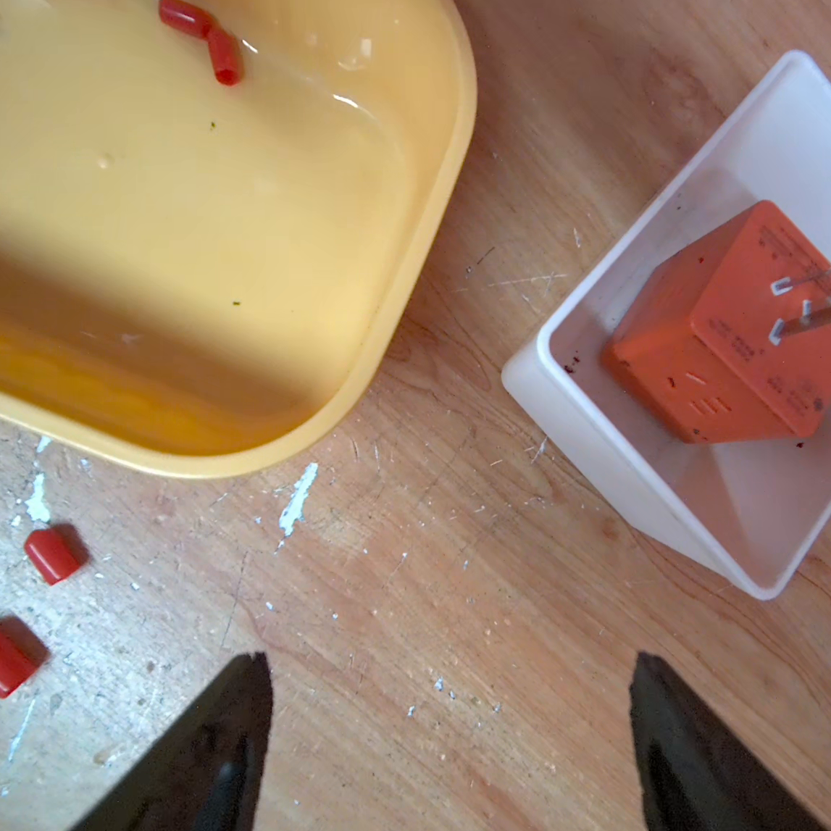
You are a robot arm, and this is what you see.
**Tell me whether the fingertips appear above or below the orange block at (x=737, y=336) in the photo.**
Below

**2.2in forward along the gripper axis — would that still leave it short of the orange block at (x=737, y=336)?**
Yes

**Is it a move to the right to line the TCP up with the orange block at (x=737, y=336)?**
Yes

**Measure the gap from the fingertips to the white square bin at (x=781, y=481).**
14.8cm

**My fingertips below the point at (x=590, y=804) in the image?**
No

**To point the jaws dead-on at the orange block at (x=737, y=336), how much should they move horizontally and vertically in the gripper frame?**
Right 9.3cm; up 3.5cm

